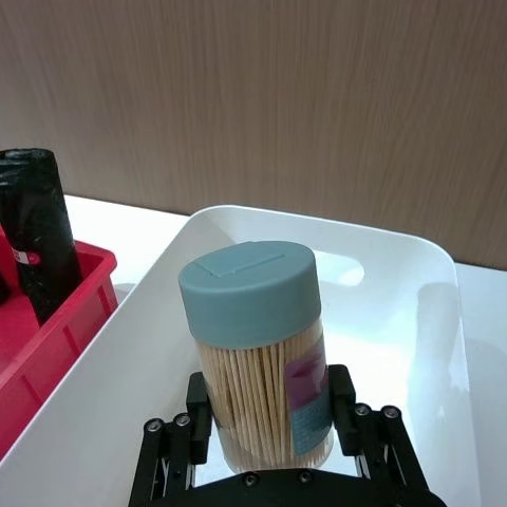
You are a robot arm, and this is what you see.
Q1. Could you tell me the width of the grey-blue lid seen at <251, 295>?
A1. About 1.6 inches.

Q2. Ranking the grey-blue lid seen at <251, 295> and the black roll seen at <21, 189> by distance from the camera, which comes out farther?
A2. The black roll.

